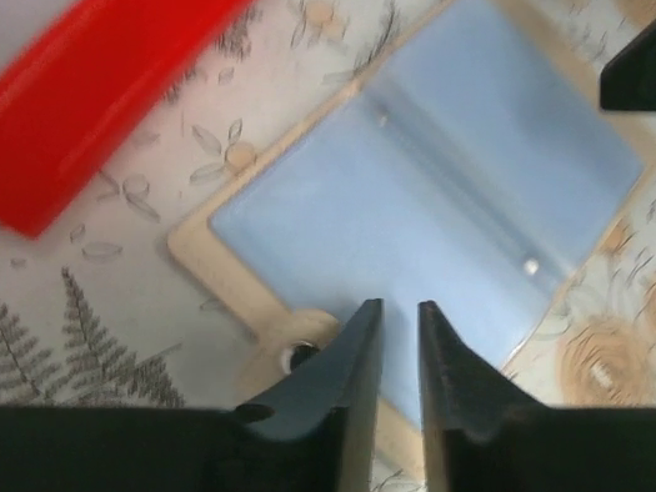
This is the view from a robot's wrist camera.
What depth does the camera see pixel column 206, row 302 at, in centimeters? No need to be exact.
16 centimeters
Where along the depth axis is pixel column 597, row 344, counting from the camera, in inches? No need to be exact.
7 inches
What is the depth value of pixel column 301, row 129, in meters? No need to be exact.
0.18 meters
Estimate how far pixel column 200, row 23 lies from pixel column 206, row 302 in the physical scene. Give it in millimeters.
77 millimeters
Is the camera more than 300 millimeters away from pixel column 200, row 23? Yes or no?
no
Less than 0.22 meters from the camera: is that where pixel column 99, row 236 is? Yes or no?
yes
